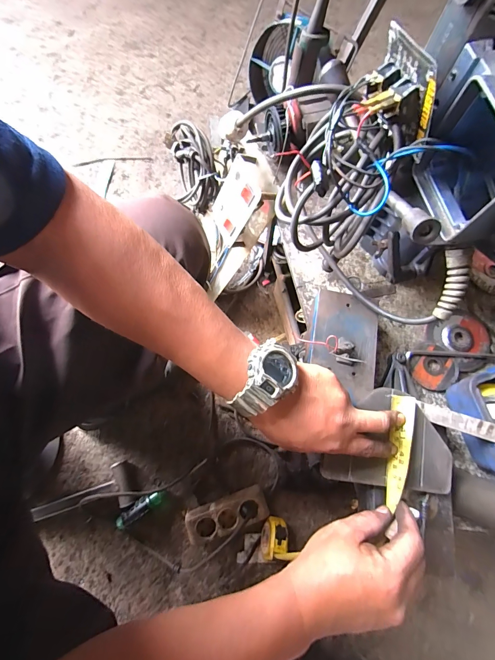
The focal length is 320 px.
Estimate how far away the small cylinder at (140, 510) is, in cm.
65.0
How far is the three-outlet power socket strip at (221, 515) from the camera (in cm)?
64.4
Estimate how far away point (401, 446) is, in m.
0.352
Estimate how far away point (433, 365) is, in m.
0.439
